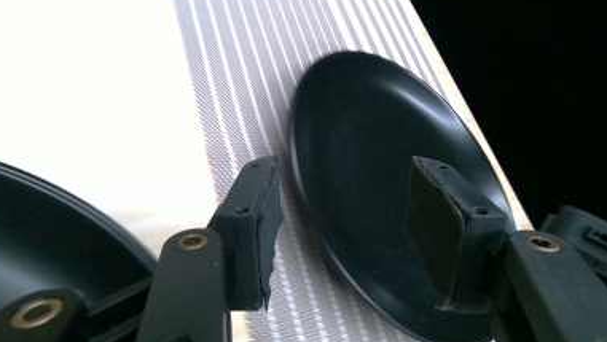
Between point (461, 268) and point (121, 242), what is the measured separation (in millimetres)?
105

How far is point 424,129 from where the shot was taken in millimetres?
303

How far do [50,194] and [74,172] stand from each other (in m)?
0.05

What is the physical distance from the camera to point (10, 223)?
0.12 metres

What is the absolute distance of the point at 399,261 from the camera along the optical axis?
0.23 m

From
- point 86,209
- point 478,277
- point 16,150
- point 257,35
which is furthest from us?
point 257,35

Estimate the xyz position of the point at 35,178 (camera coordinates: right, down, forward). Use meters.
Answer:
(-0.087, 0.003, 0.114)

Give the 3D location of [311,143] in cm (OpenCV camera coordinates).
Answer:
(0.6, -1.8, 22.6)

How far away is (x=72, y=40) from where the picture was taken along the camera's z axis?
7.17 inches

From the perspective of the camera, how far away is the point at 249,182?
91 mm

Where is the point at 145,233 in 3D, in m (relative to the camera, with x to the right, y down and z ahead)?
(-0.072, 0.028, 0.159)

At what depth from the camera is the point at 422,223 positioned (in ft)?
0.31

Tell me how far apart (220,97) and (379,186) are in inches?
5.03

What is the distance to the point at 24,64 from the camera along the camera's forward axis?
16.4 cm

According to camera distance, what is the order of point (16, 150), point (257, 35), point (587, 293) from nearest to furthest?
1. point (587, 293)
2. point (16, 150)
3. point (257, 35)

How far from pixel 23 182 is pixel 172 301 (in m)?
0.09

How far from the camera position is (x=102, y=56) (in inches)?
7.39

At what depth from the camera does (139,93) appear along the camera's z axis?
0.622 feet

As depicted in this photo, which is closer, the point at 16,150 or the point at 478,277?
the point at 478,277

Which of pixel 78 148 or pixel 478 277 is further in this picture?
pixel 78 148

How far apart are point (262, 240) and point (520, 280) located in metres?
0.05

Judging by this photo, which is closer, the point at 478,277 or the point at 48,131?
the point at 478,277
